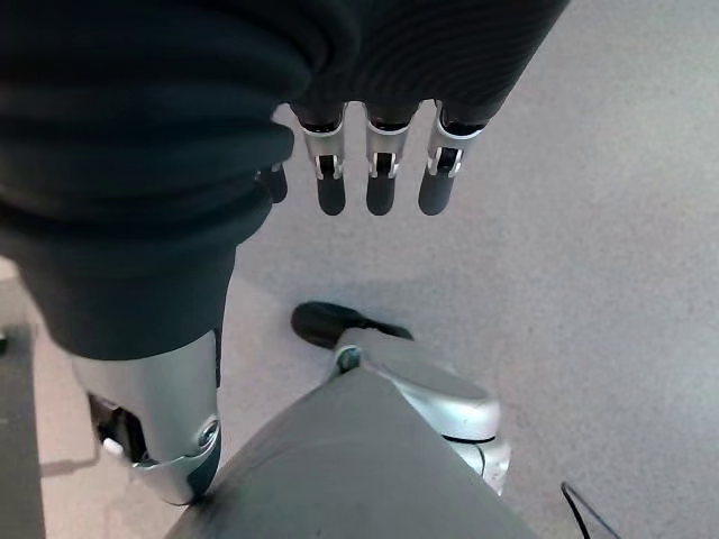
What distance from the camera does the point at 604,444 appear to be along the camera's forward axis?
0.541m

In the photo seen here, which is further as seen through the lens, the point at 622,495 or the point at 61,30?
the point at 622,495

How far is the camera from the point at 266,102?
6.4cm

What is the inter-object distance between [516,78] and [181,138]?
0.089 meters

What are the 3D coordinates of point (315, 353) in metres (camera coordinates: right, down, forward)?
(-0.049, 0.112, 0.595)

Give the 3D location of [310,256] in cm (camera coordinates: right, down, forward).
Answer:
(-5.7, -5.2, 60.7)

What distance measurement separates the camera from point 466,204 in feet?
1.921

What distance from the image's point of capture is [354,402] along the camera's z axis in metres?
0.161

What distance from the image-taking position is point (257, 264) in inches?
24.12

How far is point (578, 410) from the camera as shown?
0.549m

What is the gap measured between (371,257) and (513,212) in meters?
0.240

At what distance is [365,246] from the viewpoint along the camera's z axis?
59.9 cm

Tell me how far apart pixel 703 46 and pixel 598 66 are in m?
0.180

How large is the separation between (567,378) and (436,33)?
613 millimetres

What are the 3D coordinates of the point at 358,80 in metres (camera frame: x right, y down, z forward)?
(0.004, -0.051, 0.087)

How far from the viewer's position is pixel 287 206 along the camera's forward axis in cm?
61.6

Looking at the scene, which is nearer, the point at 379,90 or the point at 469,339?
the point at 379,90

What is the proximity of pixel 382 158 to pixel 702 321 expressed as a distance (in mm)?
652

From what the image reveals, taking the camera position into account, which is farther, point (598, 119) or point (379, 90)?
point (598, 119)

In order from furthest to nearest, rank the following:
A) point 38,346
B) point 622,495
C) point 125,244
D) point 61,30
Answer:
point 38,346 → point 622,495 → point 125,244 → point 61,30

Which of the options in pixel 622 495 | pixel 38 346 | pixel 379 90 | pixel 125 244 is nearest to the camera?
pixel 125 244

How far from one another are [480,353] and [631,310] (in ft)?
0.776

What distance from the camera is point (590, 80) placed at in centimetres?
57.8
